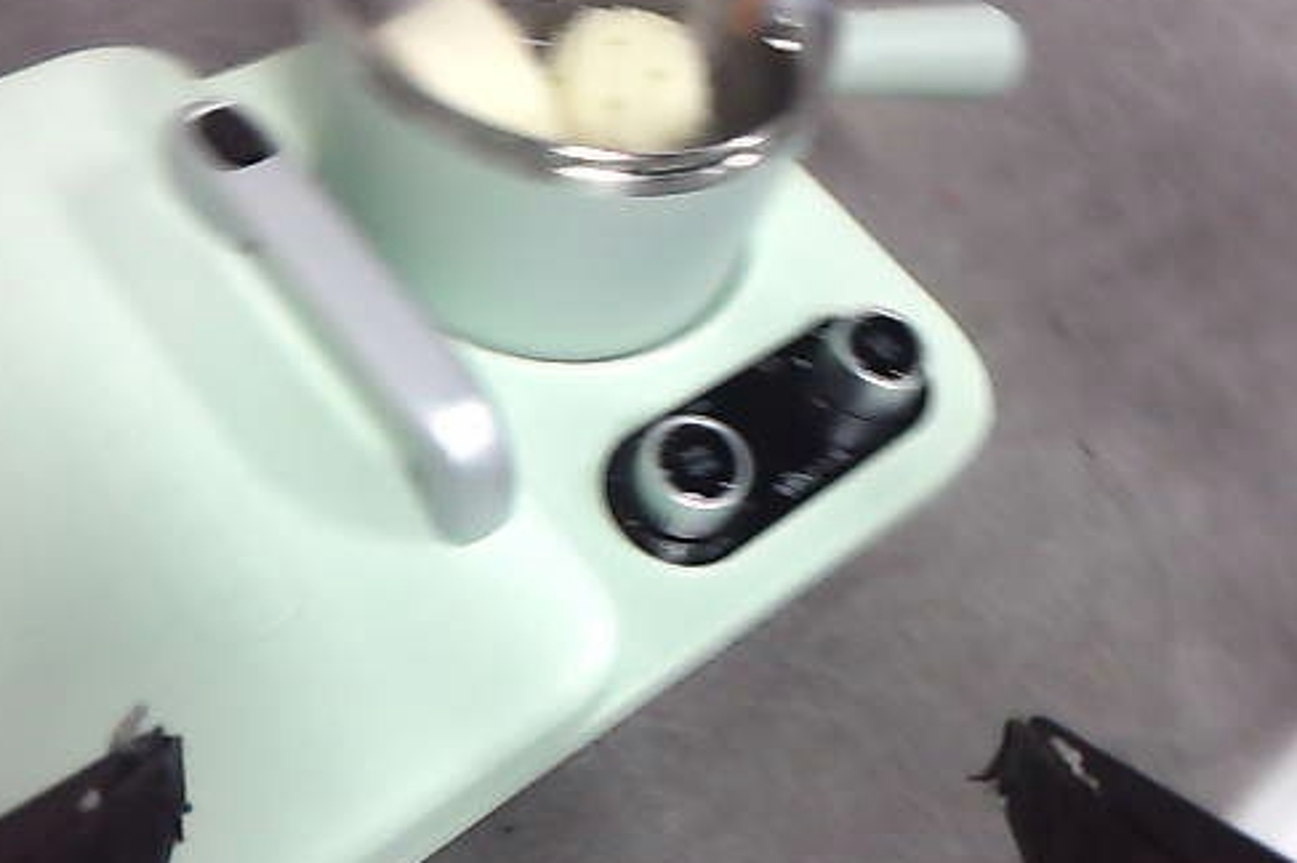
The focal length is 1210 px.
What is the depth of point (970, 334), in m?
0.513
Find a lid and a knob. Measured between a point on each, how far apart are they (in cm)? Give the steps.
Lid: pixel (621, 33), depth ≈ 35.0 cm
Knob: pixel (693, 470), depth ≈ 36.0 cm
Offset in the image plane ≈ 12.8 cm
Depth offset = 36.0 − 35.0 = 1.0 cm
Total distance = √(offset in the image plane² + depth offset²) = √(12.8² + 1.0²) = 12.8 cm
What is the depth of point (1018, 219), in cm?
55.4
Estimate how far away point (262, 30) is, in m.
0.516
